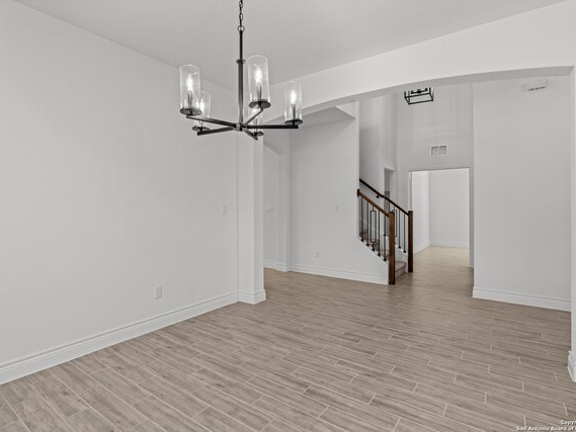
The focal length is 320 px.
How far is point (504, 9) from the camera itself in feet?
8.36

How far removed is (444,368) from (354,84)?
2828 millimetres

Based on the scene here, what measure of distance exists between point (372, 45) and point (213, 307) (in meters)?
3.46

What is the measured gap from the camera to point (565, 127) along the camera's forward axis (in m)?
4.09

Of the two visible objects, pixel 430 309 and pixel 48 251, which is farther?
pixel 430 309

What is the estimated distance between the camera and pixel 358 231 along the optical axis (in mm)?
5867

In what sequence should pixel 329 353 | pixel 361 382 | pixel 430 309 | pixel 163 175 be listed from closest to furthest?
pixel 361 382 → pixel 329 353 → pixel 163 175 → pixel 430 309

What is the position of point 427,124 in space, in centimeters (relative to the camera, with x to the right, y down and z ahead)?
(323, -212, 745)

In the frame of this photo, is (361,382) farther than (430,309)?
No

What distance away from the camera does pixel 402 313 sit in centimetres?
395

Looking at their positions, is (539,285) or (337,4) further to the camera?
(539,285)

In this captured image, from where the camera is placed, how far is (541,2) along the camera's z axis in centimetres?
247

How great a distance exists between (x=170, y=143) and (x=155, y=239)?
3.53 feet

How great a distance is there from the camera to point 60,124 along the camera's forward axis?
8.55ft

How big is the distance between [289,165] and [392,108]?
3259mm

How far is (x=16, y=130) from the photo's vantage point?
2358mm

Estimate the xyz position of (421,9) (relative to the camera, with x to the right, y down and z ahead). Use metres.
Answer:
(1.06, -1.64, 2.55)

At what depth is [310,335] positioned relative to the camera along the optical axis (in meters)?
3.25

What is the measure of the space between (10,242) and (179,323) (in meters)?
1.82

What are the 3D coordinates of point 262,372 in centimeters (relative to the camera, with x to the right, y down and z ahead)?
(-20, 123, 249)

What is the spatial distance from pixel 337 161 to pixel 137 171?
3.73 metres

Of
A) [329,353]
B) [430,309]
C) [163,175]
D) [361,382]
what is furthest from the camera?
[430,309]

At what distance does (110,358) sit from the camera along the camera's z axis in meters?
2.70
